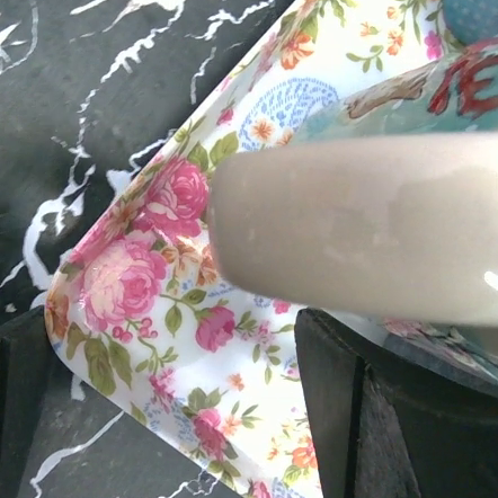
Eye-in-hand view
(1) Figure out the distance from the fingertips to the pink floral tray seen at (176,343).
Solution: 1.4 centimeters
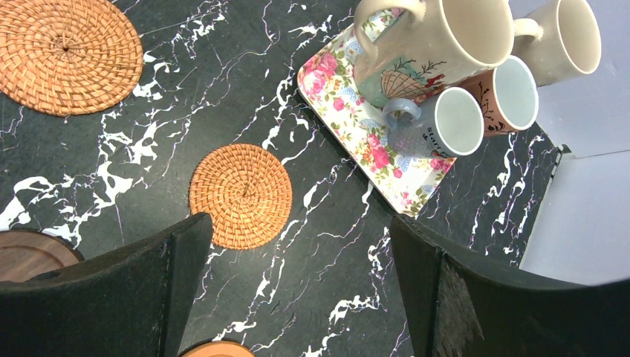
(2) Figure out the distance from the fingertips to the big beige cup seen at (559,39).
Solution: 35.2 centimeters
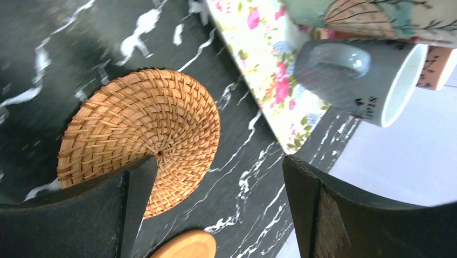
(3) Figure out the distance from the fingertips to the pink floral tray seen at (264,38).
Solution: 10.3 centimeters
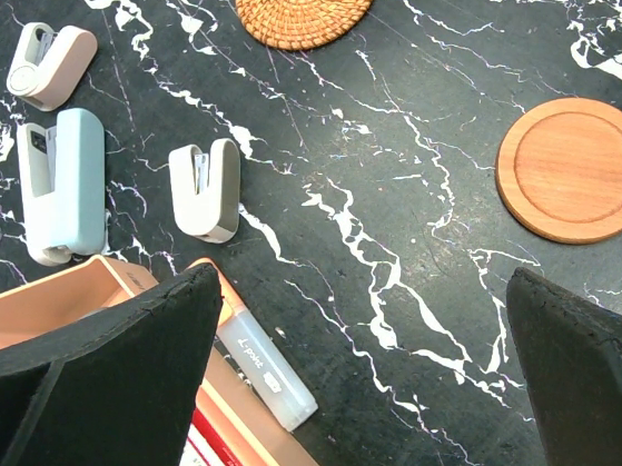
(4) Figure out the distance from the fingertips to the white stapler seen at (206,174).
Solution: 18.9 centimeters
